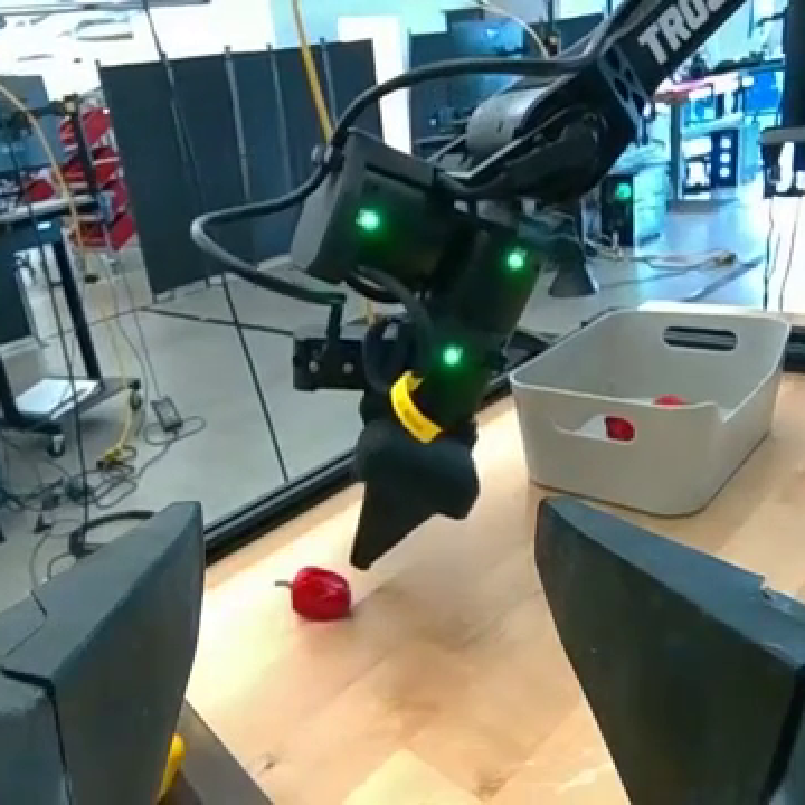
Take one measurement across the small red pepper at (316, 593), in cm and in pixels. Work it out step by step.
Physical size: about 3.6 cm
Endpoints: (291, 593), (349, 593)
Apparent size = 349 - 291 = 58 px
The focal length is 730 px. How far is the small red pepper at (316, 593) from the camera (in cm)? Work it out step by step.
Distance from the camera = focal length * physical size / apparent size = 730 * 3.6 / 58 = 45.3 cm
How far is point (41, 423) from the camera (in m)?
3.391
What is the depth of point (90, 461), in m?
3.193
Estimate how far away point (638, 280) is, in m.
4.106
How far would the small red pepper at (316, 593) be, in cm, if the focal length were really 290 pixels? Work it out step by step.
Distance from the camera = focal length * physical size / apparent size = 290 * 3.6 / 58 = 18.0 cm
